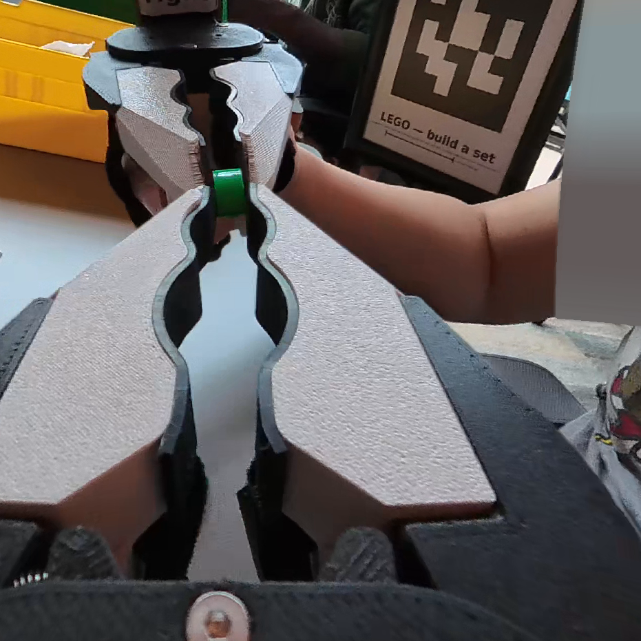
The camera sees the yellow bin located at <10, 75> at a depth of 43.2 cm.
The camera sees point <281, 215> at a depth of 11.6 cm.
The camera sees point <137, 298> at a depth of 9.2 cm.
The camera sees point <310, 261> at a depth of 10.4 cm.
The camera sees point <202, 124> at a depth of 23.7 cm.
